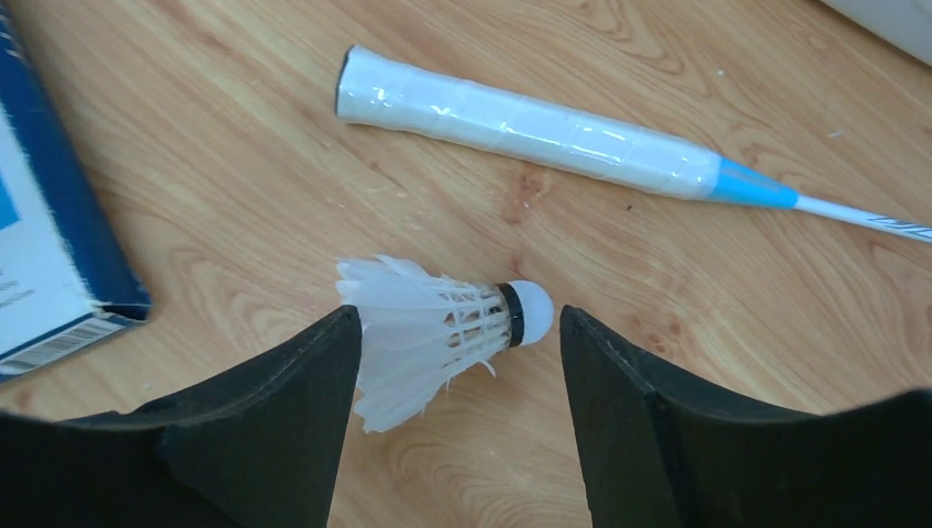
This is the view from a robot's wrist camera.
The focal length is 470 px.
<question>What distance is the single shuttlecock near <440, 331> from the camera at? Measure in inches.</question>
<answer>6 inches</answer>
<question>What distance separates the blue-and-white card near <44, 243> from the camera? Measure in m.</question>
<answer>0.16 metres</answer>
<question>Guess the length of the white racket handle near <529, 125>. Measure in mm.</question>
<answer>161 millimetres</answer>
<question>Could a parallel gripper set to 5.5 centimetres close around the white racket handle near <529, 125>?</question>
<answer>yes</answer>
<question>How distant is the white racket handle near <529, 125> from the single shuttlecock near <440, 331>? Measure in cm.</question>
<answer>9 centimetres</answer>
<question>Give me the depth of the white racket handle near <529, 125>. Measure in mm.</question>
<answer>194 millimetres</answer>
